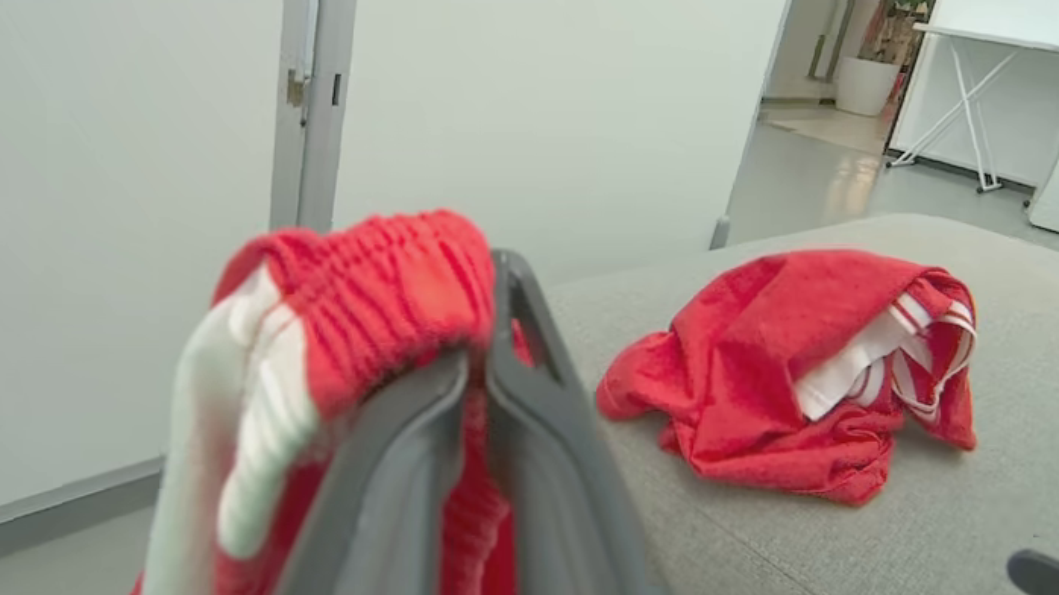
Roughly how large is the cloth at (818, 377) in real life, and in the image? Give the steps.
Real size ≈ 23.4 cm
Edge pixels: (604, 377), (967, 377)
Apparent size = 967 - 604 = 363 px
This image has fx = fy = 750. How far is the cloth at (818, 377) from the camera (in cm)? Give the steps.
Depth = focal length × real size / apparent size = 750 × 23.4 / 363 = 48.3 cm
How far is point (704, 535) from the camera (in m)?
0.450
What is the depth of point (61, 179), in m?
0.637
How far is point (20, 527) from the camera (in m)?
0.761
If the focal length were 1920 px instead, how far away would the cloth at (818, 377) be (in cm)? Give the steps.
Depth = focal length × real size / apparent size = 1920 × 23.4 / 363 = 123.8 cm
